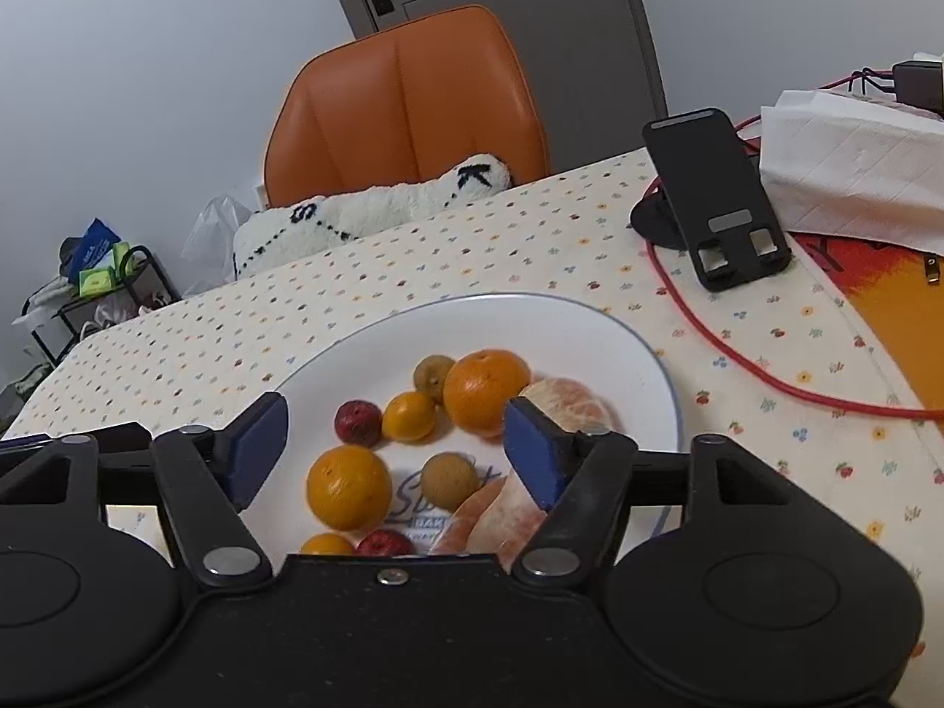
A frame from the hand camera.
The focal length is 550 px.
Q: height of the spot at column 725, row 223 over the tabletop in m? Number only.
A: 0.024
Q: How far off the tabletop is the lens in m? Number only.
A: 0.193
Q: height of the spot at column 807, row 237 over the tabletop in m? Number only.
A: 0.000
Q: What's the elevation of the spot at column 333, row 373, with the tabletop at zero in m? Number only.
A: 0.030
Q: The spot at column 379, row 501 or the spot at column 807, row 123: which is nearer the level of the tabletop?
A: spot at column 379, row 501
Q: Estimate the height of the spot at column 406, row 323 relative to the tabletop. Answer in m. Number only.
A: 0.035
